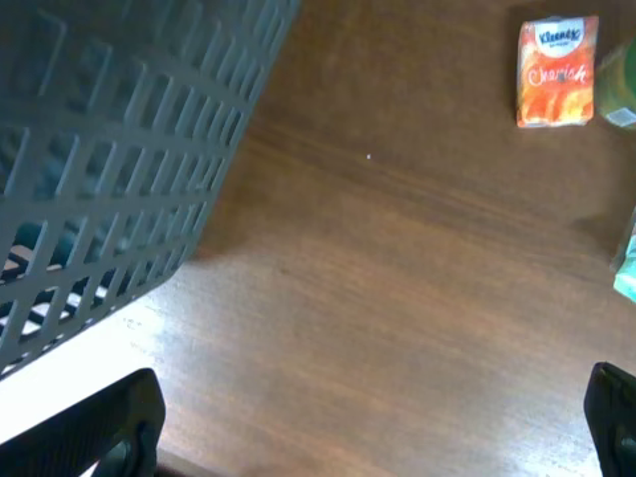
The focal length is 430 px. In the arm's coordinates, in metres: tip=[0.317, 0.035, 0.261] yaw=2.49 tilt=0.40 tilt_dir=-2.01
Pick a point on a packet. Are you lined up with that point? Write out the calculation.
Packet: pixel (557, 39)
Spot straight below the gripper: (405, 259)
Error right in the picture ≈ 0.110 m
Error up in the picture ≈ 0.167 m
Picture right, in the arm's axes = (cos(yaw), sin(yaw)) = (cos(2.49), sin(2.49)) = (-0.795, 0.606)
Picture up, in the arm's axes = (-sin(yaw), cos(yaw)) = (-0.606, -0.795)
Move = error right × picture right + error up × picture up = 0.110 × (-0.795, 0.606) + 0.167 × (-0.606, -0.795) = (-0.189, -0.066) m
Target = tip + move = (0.317, 0.035) + (-0.189, -0.066) = (0.128, -0.031) m
Distance to move = √((-0.189)² + (-0.066)²) = 0.200 m
Lined up (within 0.02 m)? 0.200 ≥ 0.02, so no
